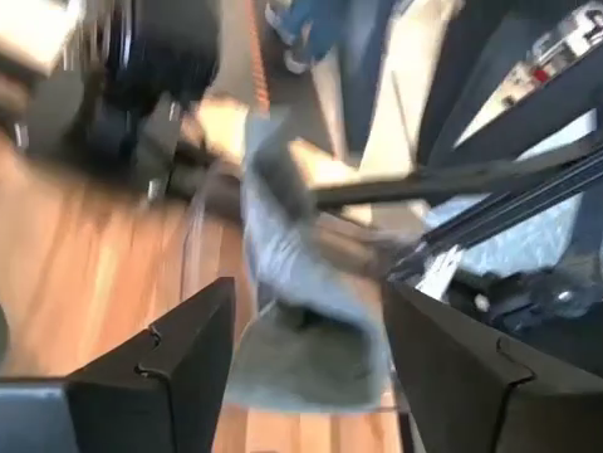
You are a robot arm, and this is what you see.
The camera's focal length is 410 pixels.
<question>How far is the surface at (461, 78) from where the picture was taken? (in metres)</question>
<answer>0.150 m.</answer>
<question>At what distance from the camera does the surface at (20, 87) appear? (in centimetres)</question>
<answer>34.2 cm.</answer>
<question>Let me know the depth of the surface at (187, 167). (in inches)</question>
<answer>16.1 in.</answer>
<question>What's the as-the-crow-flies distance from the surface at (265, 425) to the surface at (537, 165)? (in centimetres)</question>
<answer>32.7 cm.</answer>
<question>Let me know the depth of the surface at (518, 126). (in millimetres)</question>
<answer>2148 mm.</answer>
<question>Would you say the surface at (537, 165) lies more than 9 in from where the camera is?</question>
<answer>Yes.</answer>
